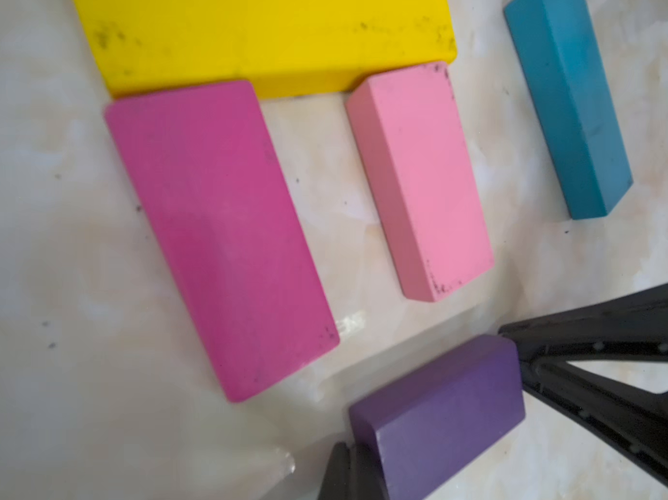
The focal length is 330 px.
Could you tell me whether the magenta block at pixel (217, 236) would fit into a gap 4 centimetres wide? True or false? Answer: true
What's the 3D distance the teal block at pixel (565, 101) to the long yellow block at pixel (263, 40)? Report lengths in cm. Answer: 11.8 centimetres
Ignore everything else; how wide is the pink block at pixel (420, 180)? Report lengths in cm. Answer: 3.1 centimetres
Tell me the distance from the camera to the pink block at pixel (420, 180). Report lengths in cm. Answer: 8.9 centimetres
